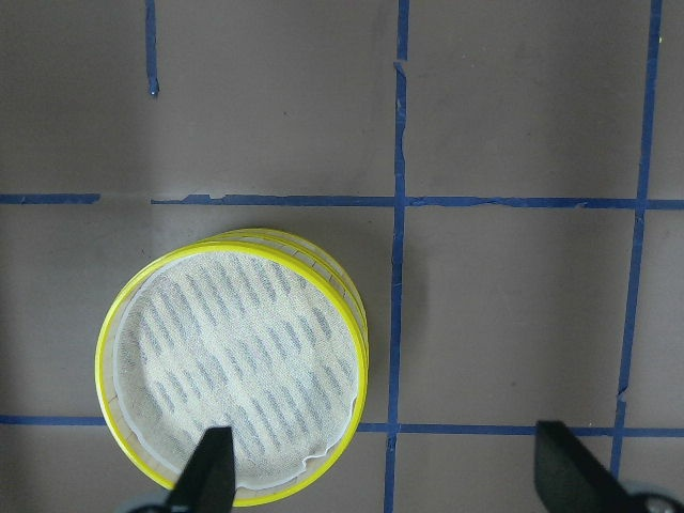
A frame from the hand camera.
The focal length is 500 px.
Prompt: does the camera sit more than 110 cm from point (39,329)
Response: no

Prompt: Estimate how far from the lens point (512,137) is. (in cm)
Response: 47.9 cm

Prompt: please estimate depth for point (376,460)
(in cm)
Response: 53.0 cm

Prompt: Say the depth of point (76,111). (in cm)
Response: 48.8 cm

